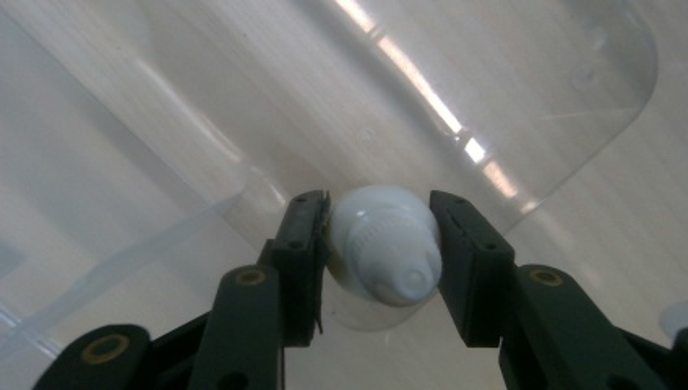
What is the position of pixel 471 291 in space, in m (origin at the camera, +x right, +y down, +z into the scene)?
(0.027, 0.021, 0.075)

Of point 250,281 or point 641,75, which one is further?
point 641,75

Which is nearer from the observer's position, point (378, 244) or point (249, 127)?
point (378, 244)

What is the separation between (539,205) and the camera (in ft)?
0.515

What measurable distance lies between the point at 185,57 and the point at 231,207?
65 millimetres

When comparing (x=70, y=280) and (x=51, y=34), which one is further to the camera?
(x=70, y=280)

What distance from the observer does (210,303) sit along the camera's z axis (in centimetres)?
16.9

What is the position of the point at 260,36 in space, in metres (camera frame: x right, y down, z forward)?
(-0.034, -0.064, 0.143)

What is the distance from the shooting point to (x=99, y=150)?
0.154 meters

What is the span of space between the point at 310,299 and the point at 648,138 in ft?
0.536

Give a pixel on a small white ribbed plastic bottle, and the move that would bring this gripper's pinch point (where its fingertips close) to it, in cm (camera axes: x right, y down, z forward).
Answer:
(385, 244), offset (0.0, 0.4, -3.6)

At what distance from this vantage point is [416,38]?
0.467 feet

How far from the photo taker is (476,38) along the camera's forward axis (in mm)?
142

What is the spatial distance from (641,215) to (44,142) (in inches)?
10.52

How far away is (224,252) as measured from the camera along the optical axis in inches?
6.44

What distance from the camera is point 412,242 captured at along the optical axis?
75 millimetres

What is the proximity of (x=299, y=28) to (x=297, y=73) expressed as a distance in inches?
0.69

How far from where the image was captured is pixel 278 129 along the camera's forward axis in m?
0.151
